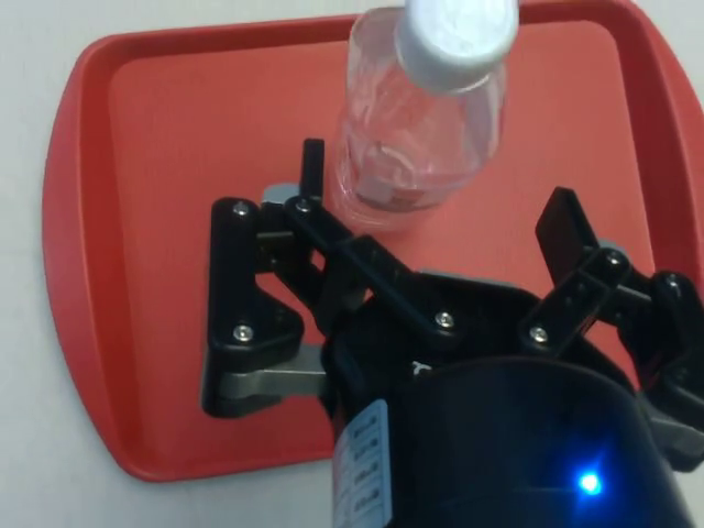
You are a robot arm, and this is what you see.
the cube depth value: cube not visible
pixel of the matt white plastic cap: (457, 37)
